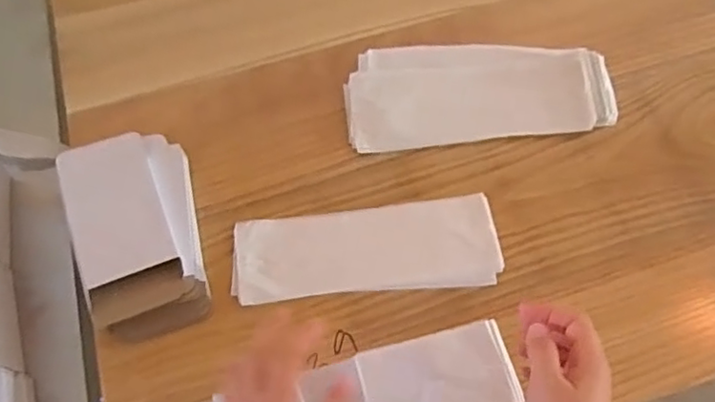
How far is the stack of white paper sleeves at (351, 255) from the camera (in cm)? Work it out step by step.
Edges: (233, 269), (498, 238)
True span ≈ 26.4 cm
Span in pixels = √((498 − 233)² + (269 − 238)²) = 267 px
Focal length ≈ 620 px
Distance from the camera = focal length × true span / span in pixels = 620 × 26.4 / 267 = 61.3 cm
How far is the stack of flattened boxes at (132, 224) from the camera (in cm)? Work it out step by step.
Edges: (117, 136), (158, 336)
True span ≈ 19.6 cm
Span in pixels = √((158 − 117)² + (336 − 136)²) = 204 px
Distance from the camera = focal length × true span / span in pixels = 620 × 19.6 / 204 = 59.6 cm
